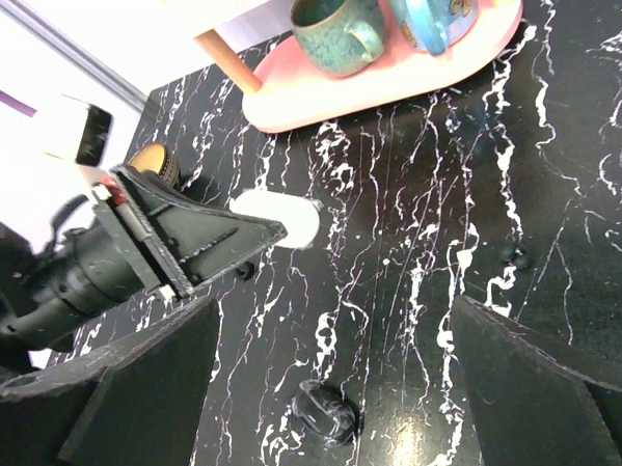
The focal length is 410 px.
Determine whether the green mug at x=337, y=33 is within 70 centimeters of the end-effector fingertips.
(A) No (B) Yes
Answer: B
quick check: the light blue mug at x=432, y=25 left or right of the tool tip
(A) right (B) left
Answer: A
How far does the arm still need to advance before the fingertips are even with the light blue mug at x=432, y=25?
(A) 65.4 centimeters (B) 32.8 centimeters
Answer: B
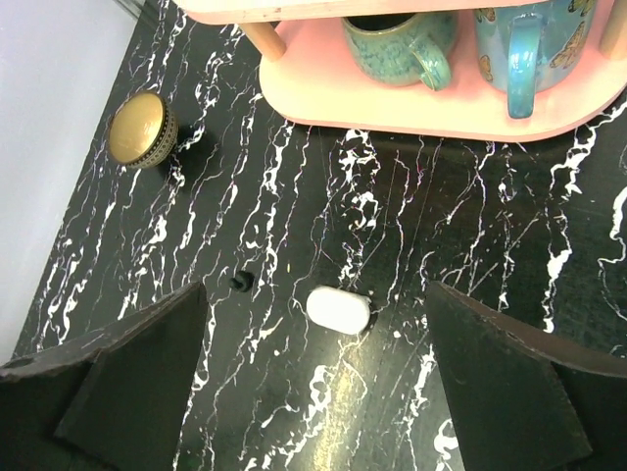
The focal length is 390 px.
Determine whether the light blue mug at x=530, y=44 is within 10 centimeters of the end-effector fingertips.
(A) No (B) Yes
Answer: A
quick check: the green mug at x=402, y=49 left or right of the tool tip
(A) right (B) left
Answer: A
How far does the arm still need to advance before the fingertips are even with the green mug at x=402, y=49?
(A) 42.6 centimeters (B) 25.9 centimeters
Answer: B
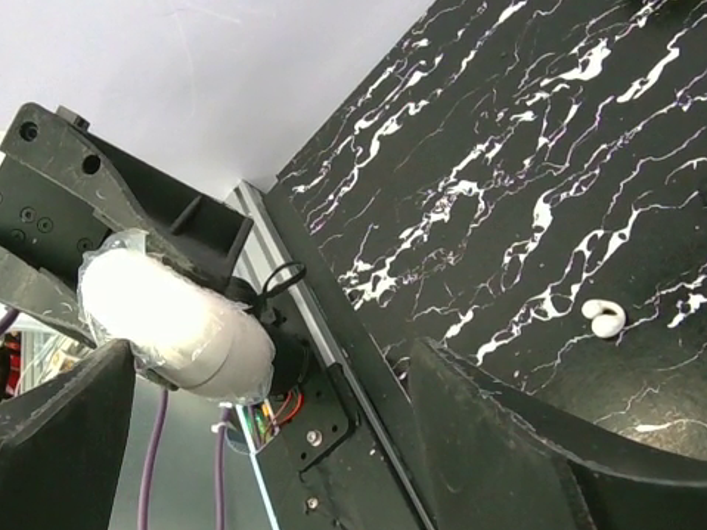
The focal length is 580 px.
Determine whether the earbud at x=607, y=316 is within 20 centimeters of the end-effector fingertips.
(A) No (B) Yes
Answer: A
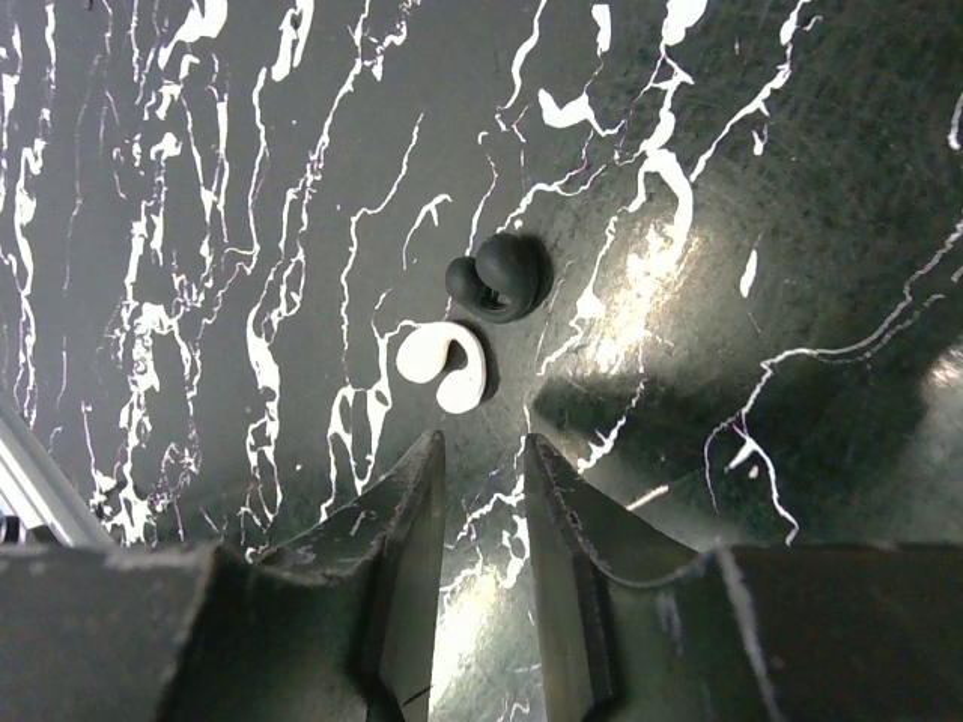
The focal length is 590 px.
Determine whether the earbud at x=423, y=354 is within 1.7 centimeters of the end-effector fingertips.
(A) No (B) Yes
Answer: A
